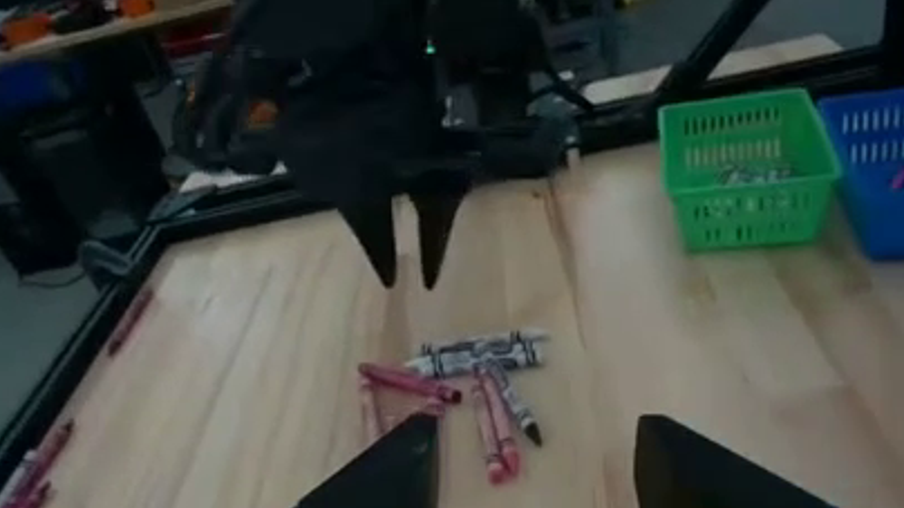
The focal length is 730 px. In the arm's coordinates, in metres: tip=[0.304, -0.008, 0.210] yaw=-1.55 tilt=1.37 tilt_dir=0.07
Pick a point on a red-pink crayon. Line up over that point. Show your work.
Red-pink crayon: at (497, 475)
Going straight down, the gripper lands: below the picture
Gap right in the picture ≈ -0.048 m
Gap up in the picture ≈ 0.205 m
Picture right, in the arm's axes = (cos(yaw), sin(yaw)) = (cos(-1.55), sin(-1.55)) = (0.021, -1.000)
Picture up, in the arm's axes = (-sin(yaw), cos(yaw)) = (1.000, 0.021)
Move = gap right × picture right + gap up × picture up = -0.048 × (0.021, -1.000) + 0.205 × (1.000, 0.021) = (0.204, 0.052) m
Goal = tip + move = (0.304, -0.008) + (0.204, 0.052) = (0.508, 0.044) m
Length of the move = √(0.204² + 0.052²) = 0.211 m
Lined up before moving (within 0.02 m)? 0.211 ≥ 0.02, so no
